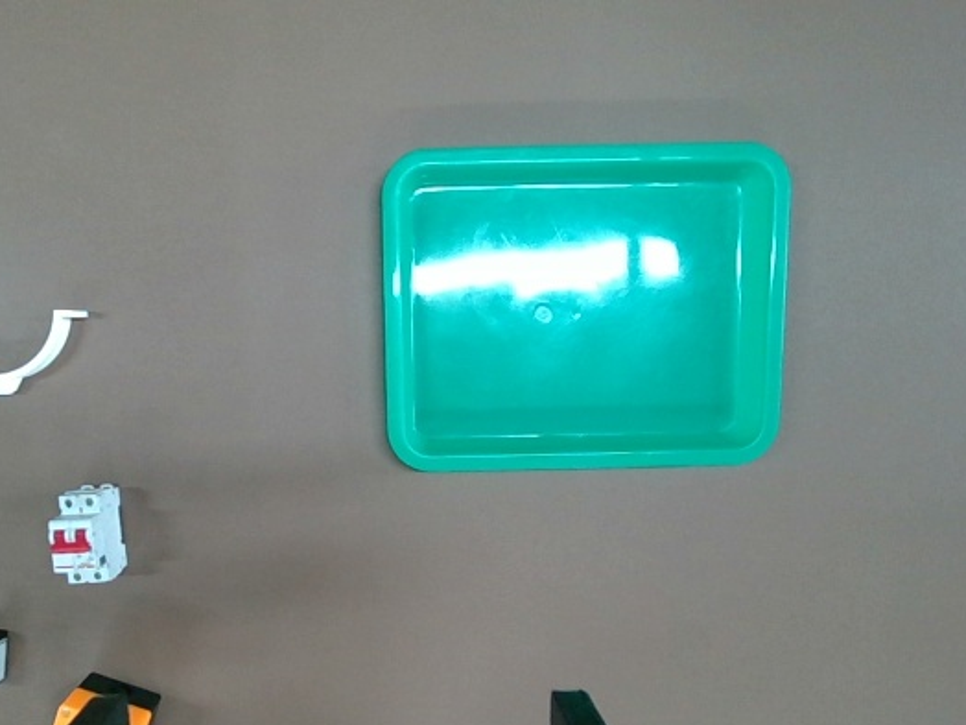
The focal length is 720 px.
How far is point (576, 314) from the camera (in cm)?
61.6
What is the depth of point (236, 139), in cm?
59.9
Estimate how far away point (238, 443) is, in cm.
63.4
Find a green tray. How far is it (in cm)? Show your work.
Location: (587, 452)
Edges: (385, 311), (785, 303)
Apparent size = sqrt((785 - 385)^2 + (311 - 303)^2) = 400 px
Real size: about 33.1 cm
Depth = focal length * real size / apparent size = 720 * 33.1 / 400 = 59.6 cm
